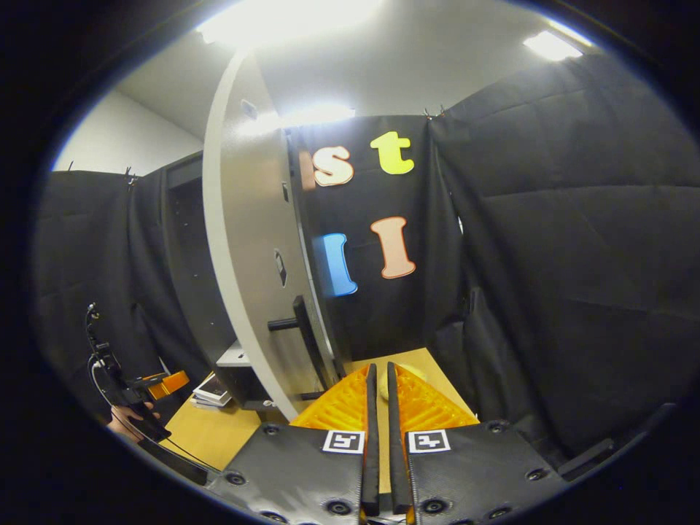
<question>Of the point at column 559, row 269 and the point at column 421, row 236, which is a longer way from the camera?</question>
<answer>point at column 421, row 236</answer>
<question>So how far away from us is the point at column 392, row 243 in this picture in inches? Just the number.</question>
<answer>42.1</answer>
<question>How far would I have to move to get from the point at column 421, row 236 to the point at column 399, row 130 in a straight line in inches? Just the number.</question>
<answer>26.4</answer>
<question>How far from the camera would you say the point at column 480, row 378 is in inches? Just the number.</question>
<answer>35.6</answer>
